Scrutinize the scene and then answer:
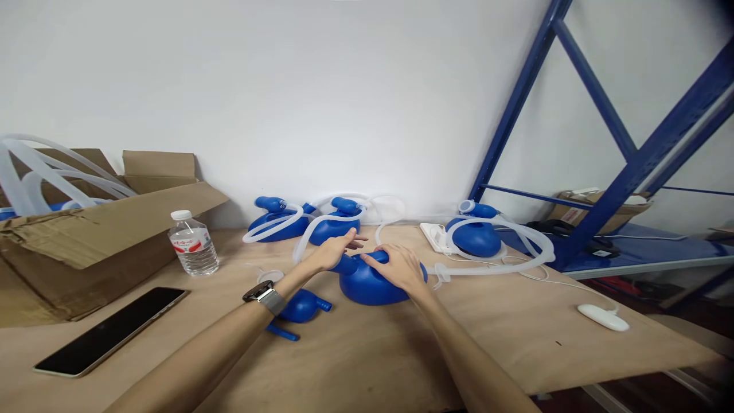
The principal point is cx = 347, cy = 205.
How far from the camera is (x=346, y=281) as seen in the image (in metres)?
0.391

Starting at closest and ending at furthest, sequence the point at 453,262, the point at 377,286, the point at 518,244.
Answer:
the point at 377,286 → the point at 453,262 → the point at 518,244

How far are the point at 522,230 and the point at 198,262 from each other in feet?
2.740

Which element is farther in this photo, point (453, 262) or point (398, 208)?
point (398, 208)

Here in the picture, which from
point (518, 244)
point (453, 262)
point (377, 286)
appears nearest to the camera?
point (377, 286)

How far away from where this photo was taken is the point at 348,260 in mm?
386

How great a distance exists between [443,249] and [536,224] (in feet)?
2.151

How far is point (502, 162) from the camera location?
831 mm

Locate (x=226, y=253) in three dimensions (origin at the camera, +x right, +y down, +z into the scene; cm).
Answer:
(-38.4, 20.3, 56.3)

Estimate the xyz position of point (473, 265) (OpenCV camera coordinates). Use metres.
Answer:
(0.379, 0.242, 0.533)

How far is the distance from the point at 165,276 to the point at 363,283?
512 millimetres

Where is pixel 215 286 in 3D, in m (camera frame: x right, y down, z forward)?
(-0.312, 0.256, 0.421)

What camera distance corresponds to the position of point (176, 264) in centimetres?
50.5

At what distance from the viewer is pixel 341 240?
0.337 metres

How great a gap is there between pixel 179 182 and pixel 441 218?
1060 millimetres

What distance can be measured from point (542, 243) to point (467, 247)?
6.71 inches

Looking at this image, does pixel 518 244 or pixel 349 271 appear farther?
pixel 518 244

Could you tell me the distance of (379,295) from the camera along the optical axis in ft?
1.213

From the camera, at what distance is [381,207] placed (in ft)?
2.554

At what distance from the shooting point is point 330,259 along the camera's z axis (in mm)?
317

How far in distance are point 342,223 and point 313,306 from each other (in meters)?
0.333

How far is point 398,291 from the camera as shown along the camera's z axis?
14.21 inches
